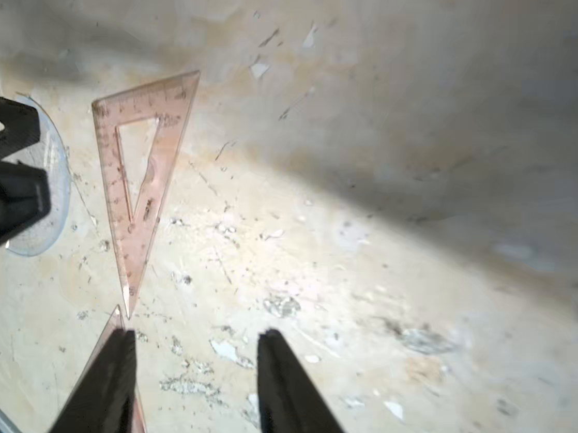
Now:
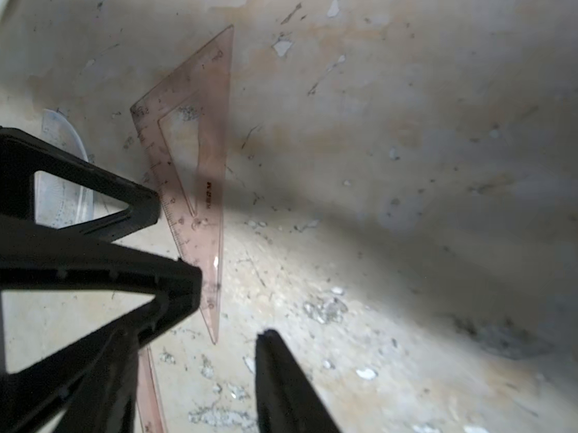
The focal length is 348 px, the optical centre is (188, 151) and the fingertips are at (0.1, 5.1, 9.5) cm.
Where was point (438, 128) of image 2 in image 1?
[389, 164]
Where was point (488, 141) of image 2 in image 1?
[429, 181]
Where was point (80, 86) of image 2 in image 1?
[54, 76]
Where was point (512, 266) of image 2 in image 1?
[434, 284]
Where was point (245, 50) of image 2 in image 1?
[223, 67]
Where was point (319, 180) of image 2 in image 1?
[284, 197]
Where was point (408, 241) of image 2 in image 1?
[355, 257]
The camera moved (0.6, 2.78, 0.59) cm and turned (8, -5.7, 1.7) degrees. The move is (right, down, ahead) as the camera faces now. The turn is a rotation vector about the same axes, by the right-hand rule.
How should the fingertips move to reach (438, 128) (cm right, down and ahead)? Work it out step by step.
Match in image 1: (389, 164)
Lens distortion: small
With the camera's turn undone = (389, 164) rotated by (-8, 5.7, -1.7) degrees = (443, 209)
Disparity in y = 209 − 128 = 81 px
Pixels from centre = 209 − 151 = 58 px
Depth = (focal length × move down − pixels from centre × move ahead) / disparity = (348 × 2.78 − 58 × 0.59) / 81 = (967.44 − 34.22) / 81 = 933.22 / 81 = 11.5 cm
Right of the camera = (x − centre x) × depth / focal length = (438 − 188) × 11.5 / 348 = 8.3 cm
Down from the camera = (y − centre y) × depth / focal length = (128 − 151) × 11.5 / 348 = -0.8 cm
From the fingertips = (right, down, depth) − fingertips = (8.3, -0.8, 11.5) − (0.1, 5.1, 9.5) = (8.2, -5.9, 2.0) cm
Would closing now pinch that exact spot? no
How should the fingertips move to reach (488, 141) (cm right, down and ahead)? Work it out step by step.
Match in image 1: (429, 181)
Lens distortion: small
With the camera's turn undone = (429, 181) rotated by (-8, 5.7, -1.7) degrees = (492, 227)
Disparity in y = 227 − 141 = 86 px
Pixels from centre = 227 − 151 = 76 px
Depth = (focal length × move down − pixels from centre × move ahead) / disparity = (348 × 2.78 − 76 × 0.59) / 86 = (967.44 − 44.84) / 86 = 922.6 / 86 = 10.7 cm
Right of the camera = (x − centre x) × depth / focal length = (488 − 188) × 10.7 / 348 = 9.2 cm
Down from the camera = (y − centre y) × depth / focal length = (141 − 151) × 10.7 / 348 = -0.3 cm
From the fingertips = (right, down, depth) − fingertips = (9.2, -0.3, 10.7) − (0.1, 5.1, 9.5) = (9.1, -5.4, 1.2) cm
Would closing now pinch that exact spot? no
